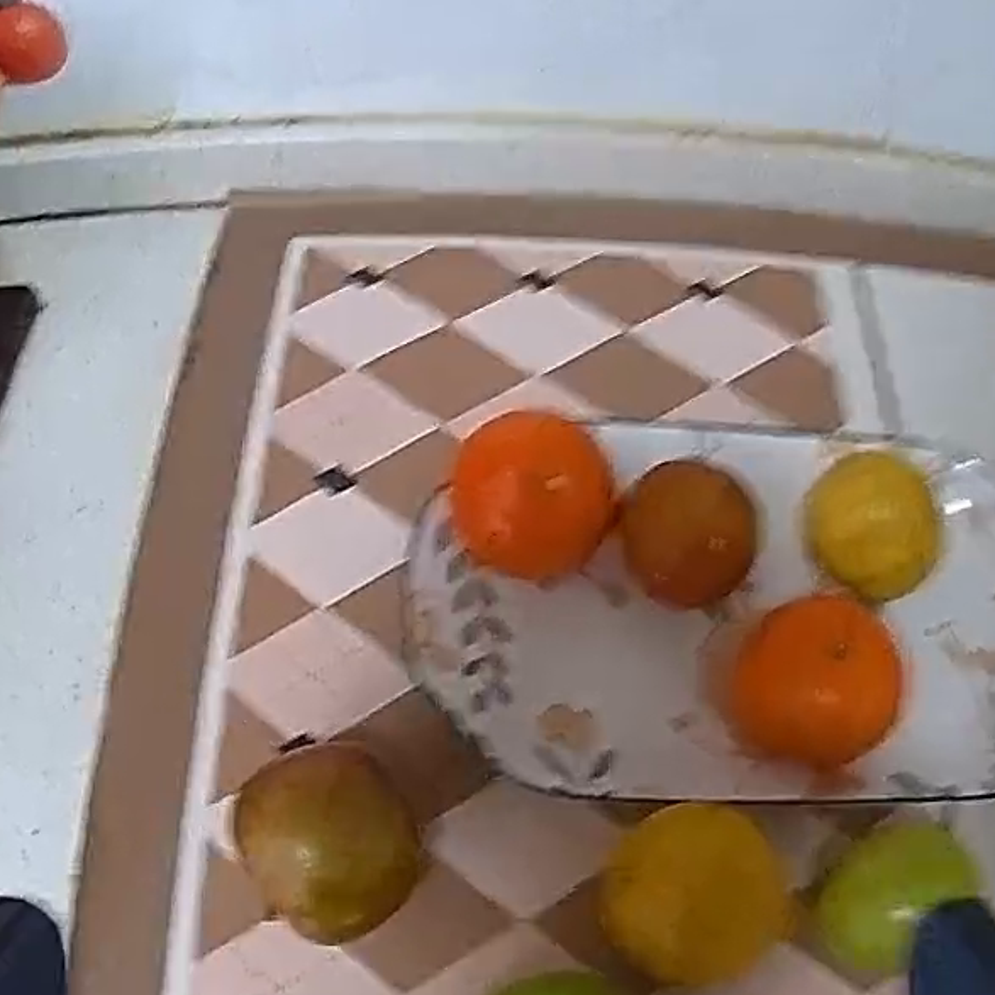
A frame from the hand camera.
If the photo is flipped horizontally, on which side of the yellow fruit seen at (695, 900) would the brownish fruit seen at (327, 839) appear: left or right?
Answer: right
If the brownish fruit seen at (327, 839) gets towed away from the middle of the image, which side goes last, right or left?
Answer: right
